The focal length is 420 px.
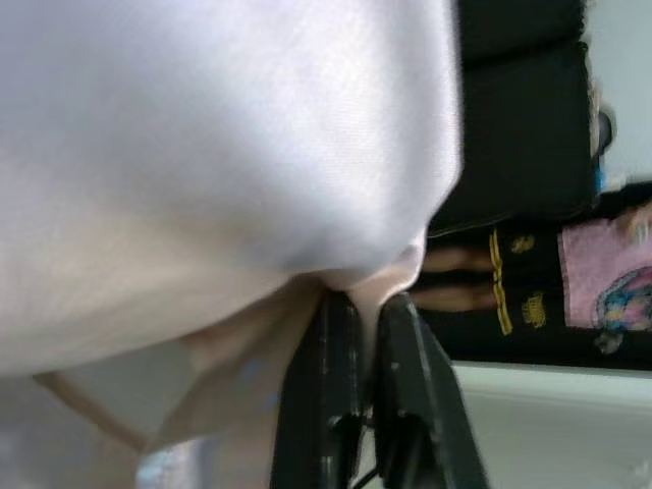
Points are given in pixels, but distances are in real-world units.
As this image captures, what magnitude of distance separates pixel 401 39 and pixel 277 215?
36 mm

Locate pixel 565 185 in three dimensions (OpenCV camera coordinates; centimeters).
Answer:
(47.2, -11.8, 82.8)

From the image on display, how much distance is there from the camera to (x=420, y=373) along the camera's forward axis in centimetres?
7.2

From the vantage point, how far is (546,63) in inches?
31.24

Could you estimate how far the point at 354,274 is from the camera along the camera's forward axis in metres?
0.079

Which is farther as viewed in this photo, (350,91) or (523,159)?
(523,159)

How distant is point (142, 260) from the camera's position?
0.066 metres

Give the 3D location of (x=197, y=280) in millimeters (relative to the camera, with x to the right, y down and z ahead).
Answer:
(-23, 6, 72)

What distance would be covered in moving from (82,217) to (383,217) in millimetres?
48

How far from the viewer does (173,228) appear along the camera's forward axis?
63 mm

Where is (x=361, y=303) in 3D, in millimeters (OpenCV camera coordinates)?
(6, 11, 81)

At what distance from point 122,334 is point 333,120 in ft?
0.185

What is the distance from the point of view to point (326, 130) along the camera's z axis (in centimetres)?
6.3

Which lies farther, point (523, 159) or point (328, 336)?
point (523, 159)

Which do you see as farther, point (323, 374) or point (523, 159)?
point (523, 159)

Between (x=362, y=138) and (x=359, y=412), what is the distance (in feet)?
0.145

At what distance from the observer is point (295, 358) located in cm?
7.4

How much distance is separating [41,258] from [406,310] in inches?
2.44

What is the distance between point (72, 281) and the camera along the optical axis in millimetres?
65

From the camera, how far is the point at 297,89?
0.060m
